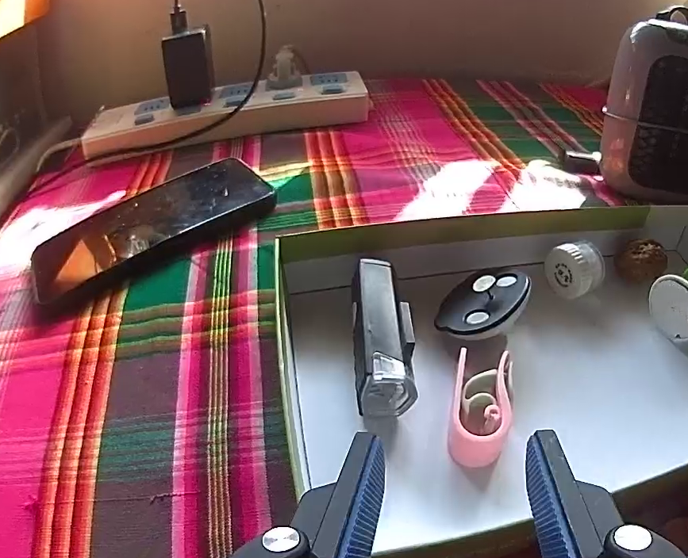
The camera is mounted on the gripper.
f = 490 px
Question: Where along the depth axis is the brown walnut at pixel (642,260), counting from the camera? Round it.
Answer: Its depth is about 22 cm.

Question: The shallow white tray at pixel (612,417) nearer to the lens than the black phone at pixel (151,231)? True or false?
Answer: True

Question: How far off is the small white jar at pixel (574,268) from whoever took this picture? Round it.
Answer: I'd say 21 cm.

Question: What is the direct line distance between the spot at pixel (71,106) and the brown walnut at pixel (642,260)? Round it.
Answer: I get 61 cm.

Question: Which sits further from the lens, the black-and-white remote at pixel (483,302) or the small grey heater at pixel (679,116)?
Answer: That would be the small grey heater.

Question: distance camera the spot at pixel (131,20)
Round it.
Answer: The depth is 46 cm.

